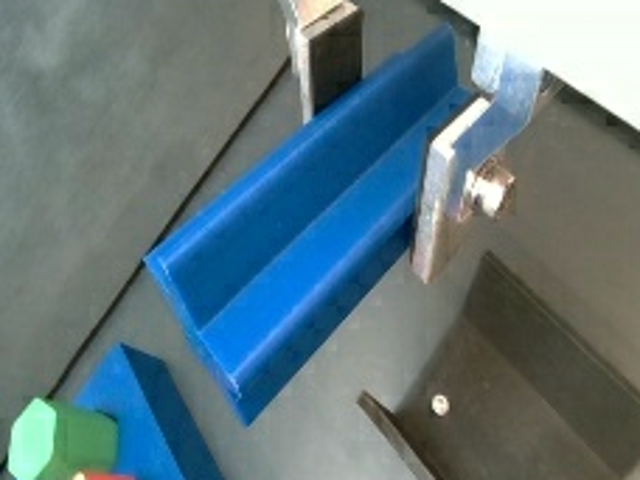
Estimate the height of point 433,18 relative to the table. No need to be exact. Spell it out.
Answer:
zero centimetres
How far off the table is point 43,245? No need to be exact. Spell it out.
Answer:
six centimetres
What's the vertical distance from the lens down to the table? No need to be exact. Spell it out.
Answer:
thirty-one centimetres
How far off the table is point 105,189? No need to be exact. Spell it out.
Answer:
five centimetres
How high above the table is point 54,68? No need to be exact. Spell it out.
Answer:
eleven centimetres
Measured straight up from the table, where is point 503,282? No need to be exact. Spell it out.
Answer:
three centimetres
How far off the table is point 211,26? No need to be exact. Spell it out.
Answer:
five centimetres
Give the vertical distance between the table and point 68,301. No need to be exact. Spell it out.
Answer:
three centimetres
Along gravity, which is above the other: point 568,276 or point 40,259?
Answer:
point 40,259
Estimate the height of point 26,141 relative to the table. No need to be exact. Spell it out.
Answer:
ten centimetres
